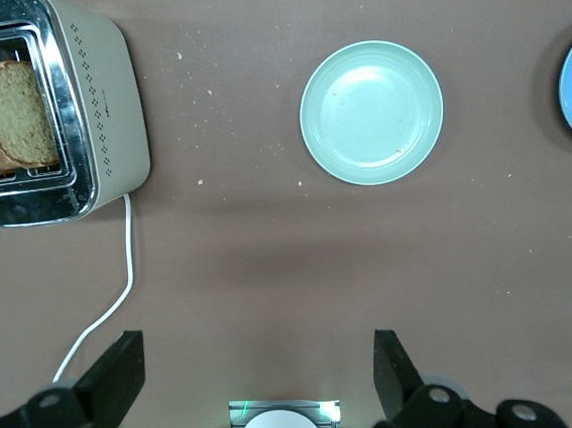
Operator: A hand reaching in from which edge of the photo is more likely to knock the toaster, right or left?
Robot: left
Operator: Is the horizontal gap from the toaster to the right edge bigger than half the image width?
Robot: yes
